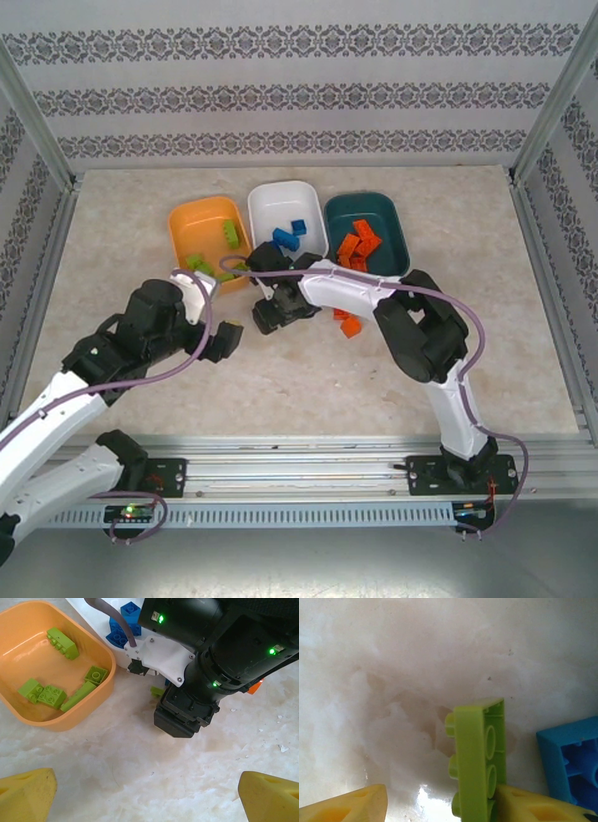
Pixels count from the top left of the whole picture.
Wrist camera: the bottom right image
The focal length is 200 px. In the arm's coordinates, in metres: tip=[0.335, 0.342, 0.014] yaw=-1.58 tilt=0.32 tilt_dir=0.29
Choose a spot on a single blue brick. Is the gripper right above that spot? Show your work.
Single blue brick: pixel (570, 763)
Spot straight below the gripper: (440, 789)
Offset right in the image ≈ 0.053 m
Offset up in the image ≈ 0.020 m
Image right, in the arm's axes = (cos(yaw), sin(yaw)) = (cos(-1.58), sin(-1.58)) = (-0.009, -1.000)
Image up, in the arm's axes = (-sin(yaw), cos(yaw)) = (1.000, -0.009)
Move = offset right * image right + offset up * image up = 0.053 * (-0.009, -1.000) + 0.020 * (1.000, -0.009) = (0.020, -0.053) m
Target = tip + move = (0.335, 0.342) + (0.020, -0.053) = (0.355, 0.289) m
Distance to move = sqrt(0.020^2 + (-0.053)^2) = 0.057 m
Lined up (within 0.02 m)? 0.057 >= 0.02, so no
